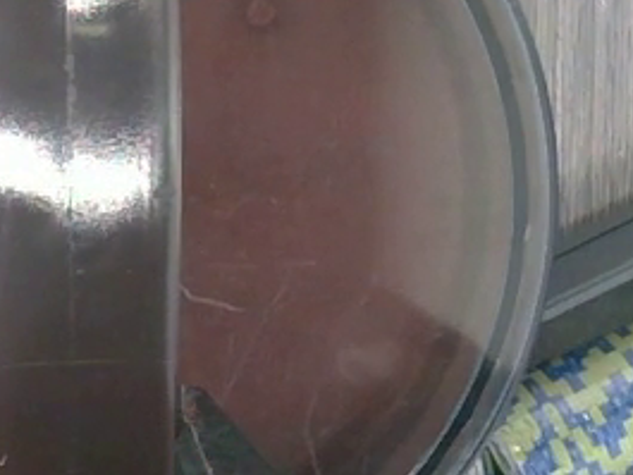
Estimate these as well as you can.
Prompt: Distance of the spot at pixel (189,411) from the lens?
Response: around 0.125 metres

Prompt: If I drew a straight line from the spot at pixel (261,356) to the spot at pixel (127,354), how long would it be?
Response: around 0.042 metres

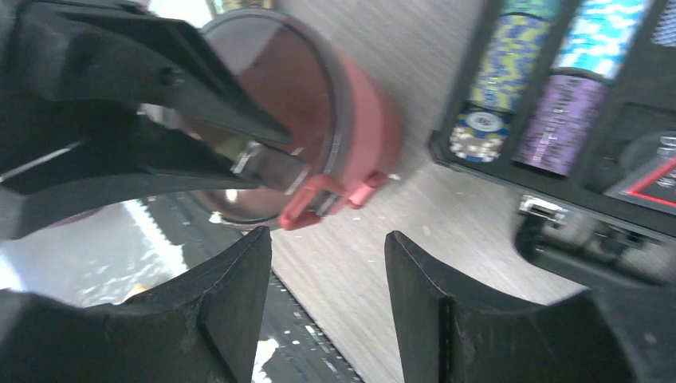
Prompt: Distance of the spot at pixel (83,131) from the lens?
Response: around 0.146 metres

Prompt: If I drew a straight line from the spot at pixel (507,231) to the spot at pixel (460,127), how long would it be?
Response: around 0.117 metres

